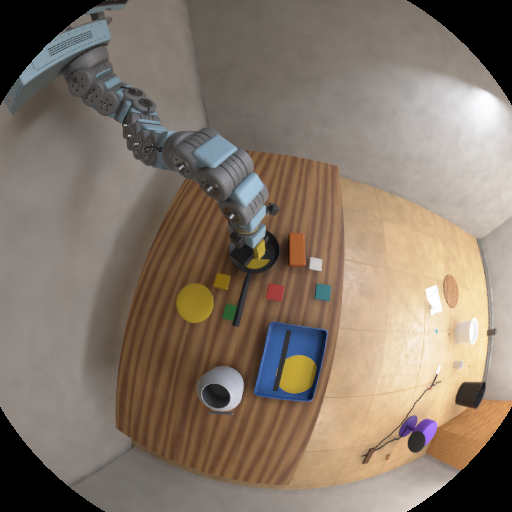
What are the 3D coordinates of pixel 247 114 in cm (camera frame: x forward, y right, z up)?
(139.6, -8.5, 141.0)

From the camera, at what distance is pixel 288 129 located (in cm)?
148.1

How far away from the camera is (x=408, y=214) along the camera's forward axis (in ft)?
5.469

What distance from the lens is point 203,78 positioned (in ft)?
3.365

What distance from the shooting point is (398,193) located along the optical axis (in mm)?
1735

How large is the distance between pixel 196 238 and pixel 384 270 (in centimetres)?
165.6

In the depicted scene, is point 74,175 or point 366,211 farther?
point 366,211

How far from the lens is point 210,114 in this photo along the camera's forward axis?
4.689 feet

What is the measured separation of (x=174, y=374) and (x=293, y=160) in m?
1.127

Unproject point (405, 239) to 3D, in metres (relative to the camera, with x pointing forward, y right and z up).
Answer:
(1.534, 1.700, 0.188)

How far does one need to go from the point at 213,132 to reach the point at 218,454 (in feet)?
3.196

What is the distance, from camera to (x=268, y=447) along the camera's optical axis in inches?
14.90

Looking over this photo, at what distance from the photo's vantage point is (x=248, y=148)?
1.815m

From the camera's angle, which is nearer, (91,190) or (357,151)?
(91,190)

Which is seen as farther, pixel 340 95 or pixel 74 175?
pixel 340 95

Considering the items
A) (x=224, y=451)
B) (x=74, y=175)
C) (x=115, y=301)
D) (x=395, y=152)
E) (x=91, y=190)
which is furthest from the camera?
(x=395, y=152)

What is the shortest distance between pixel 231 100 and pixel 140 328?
1.927 m

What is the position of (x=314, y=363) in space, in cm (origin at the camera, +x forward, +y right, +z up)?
(50.4, 19.6, -36.1)

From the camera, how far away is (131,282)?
43.05 inches

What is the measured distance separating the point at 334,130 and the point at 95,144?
6.284 ft

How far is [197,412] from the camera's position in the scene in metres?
0.440

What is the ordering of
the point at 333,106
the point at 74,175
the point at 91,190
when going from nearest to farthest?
1. the point at 74,175
2. the point at 91,190
3. the point at 333,106

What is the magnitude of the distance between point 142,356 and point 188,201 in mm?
701
